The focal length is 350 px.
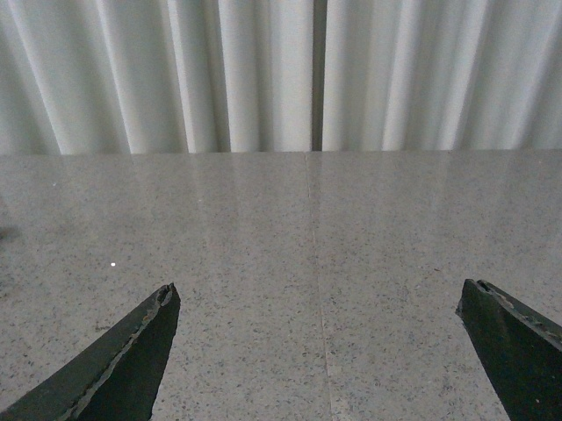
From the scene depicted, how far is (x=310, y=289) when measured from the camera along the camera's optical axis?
0.334 m

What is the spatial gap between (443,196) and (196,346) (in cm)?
39.5

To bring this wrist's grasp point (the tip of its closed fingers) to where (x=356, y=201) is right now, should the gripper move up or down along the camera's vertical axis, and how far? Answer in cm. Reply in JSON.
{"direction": "up", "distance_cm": 4.1}

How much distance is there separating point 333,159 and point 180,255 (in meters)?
0.351

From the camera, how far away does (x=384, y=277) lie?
0.349 m

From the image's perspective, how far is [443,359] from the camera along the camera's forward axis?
0.267 meters

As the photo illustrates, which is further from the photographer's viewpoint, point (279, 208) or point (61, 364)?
point (279, 208)

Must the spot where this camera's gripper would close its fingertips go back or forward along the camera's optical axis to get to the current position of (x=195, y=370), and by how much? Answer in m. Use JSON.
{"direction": "forward", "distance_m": 0.160}

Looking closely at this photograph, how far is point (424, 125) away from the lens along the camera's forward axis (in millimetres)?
680

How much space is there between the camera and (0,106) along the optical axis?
2.127 ft

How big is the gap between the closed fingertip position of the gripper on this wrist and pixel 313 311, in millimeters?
221

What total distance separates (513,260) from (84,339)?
422 mm

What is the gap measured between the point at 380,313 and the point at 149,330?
0.865ft

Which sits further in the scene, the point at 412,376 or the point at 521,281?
the point at 521,281

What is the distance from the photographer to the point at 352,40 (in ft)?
1.934

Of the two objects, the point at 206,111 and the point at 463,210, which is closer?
the point at 463,210

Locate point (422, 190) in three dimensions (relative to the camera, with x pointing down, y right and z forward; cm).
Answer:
(-3.6, 20.9, 51.6)

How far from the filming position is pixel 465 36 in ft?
1.932

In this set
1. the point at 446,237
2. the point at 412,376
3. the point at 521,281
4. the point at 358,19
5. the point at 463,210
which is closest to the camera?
the point at 412,376

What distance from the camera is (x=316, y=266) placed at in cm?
36.6

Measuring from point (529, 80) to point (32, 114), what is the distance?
93.5 cm

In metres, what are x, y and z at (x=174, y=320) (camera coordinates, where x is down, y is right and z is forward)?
(0.029, -0.030, 0.097)

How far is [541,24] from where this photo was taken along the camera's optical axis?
57.7 centimetres

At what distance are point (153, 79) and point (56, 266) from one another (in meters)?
0.406

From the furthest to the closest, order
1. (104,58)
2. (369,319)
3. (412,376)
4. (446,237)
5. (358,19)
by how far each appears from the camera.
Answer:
(104,58) > (358,19) > (446,237) > (369,319) > (412,376)

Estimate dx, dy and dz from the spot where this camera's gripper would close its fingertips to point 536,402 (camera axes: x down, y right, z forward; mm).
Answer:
(18, 48, -25)

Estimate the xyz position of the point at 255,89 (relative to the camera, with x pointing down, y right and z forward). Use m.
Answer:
(-0.229, -0.046, 0.633)
